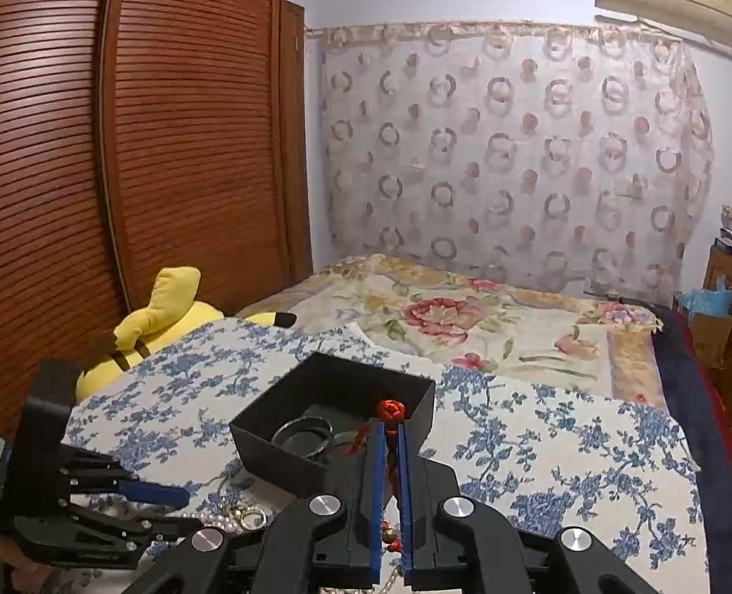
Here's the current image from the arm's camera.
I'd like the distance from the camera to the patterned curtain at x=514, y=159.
1849 mm
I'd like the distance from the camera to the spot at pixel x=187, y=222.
1044 mm
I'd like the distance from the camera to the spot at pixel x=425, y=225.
2212 mm
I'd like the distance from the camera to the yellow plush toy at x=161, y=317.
703 mm
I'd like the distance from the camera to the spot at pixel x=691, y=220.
1428 mm
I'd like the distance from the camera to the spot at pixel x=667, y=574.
148 mm
